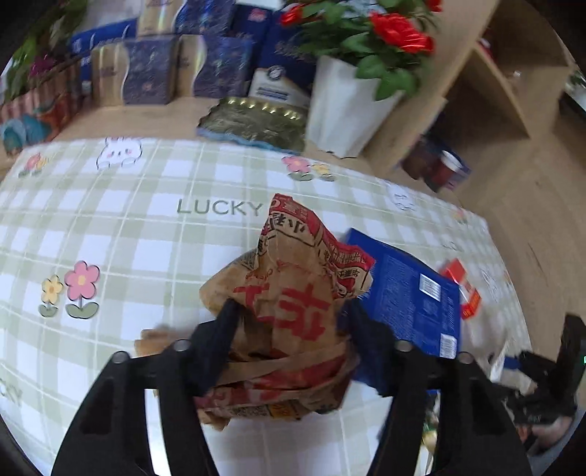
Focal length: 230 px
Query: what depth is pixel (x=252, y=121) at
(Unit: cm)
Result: 41.4 centimeters.
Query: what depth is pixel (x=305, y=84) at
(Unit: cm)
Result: 48.4 centimeters.
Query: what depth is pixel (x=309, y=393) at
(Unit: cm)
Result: 8.7 centimeters.
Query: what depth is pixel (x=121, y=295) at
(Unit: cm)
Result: 14.3 centimeters.
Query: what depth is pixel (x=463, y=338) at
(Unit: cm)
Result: 23.5 centimeters.
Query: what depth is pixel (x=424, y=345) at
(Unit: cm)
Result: 15.5 centimeters.
